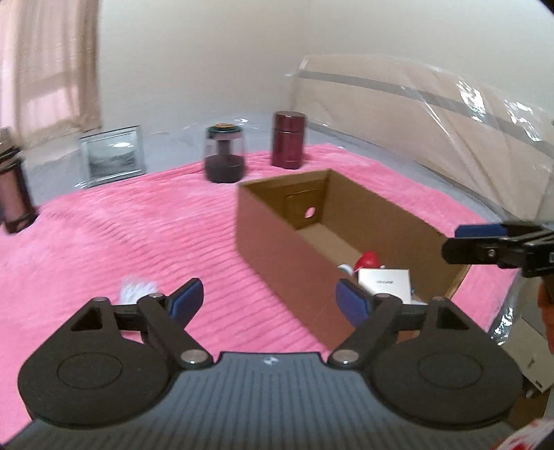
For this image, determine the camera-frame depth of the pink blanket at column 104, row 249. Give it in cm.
44.3 centimeters
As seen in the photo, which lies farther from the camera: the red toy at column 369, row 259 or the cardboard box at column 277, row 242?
The red toy
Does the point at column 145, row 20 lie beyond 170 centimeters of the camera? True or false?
False
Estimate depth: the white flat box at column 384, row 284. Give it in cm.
36.6 centimeters
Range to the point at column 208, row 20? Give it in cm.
110.3 centimeters
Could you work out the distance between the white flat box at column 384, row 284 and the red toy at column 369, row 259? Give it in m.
0.059 meters
